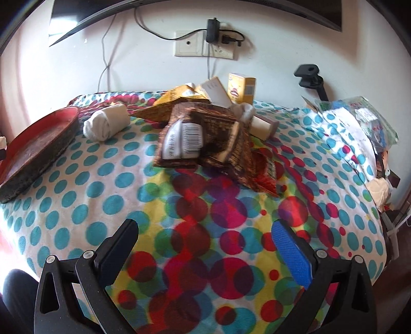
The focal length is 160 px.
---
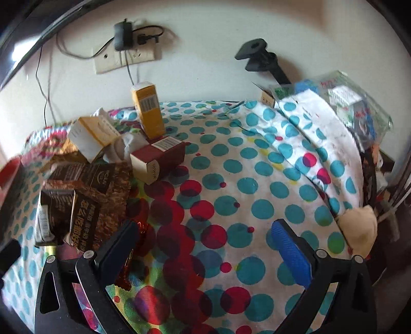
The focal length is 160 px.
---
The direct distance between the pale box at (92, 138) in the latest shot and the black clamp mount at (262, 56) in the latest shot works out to 31 centimeters.
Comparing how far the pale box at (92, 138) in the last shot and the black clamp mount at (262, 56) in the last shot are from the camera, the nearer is the pale box.
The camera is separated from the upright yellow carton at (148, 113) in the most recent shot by 21 centimeters.
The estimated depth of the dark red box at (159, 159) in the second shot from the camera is 16 centimeters.
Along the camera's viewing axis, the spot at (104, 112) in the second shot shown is 24 centimeters out.
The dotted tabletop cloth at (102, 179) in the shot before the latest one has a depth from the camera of 16 centimeters.
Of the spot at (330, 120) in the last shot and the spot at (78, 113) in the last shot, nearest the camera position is the spot at (330, 120) in the last shot.
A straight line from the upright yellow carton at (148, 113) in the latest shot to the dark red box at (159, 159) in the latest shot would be 10 centimeters long.
